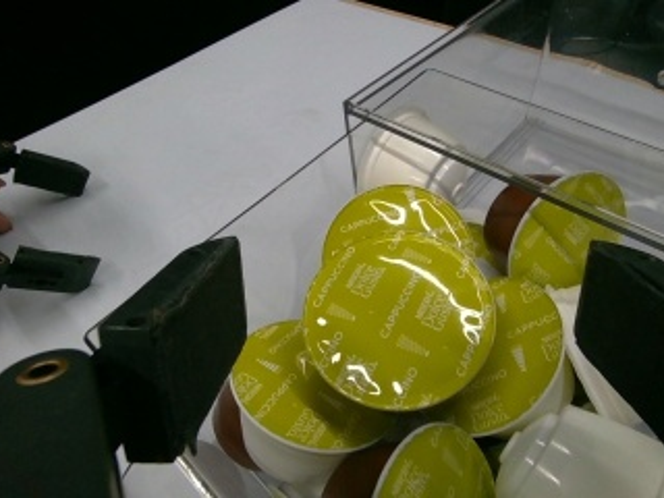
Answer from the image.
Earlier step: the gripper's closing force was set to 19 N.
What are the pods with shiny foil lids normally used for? They are normally used in a machine to make a hot coffee drink.
Can you estimate how far the spot at pixel 312,220 is from the spot at pixel 256,420 in cm? The distance is about 8.2cm.
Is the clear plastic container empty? No, it isn't.
Find the depth of the top capsule seen at 401,320. (in cm) It's about 12.1cm away.
Roughly how far is the spot at pixel 233,173 from the spot at pixel 177,189 in the actual scene in cm? approx 4.1cm
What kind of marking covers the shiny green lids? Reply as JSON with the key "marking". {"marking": "repeated printed white lettering and small designs"}
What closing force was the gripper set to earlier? The gripper's closing force was set to 19 N.
How far off is the top capsule seen at 401,320 from the spot at pixel 183,79 in cm? I'd say 39.7cm.
